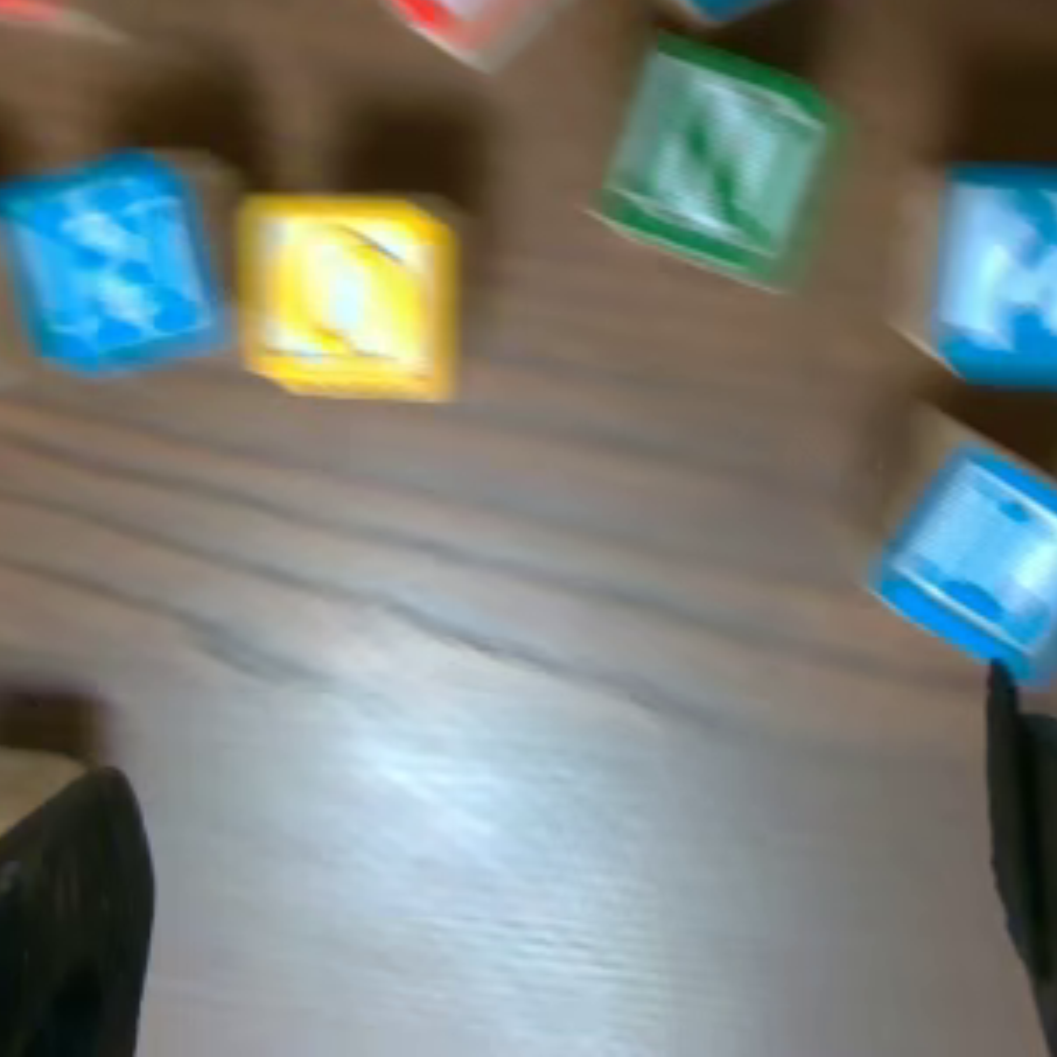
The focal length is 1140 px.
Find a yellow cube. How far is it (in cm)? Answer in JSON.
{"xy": [348, 253], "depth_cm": 18.2}
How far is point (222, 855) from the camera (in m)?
0.246
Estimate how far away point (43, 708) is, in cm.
24.1
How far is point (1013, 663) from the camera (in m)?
0.187
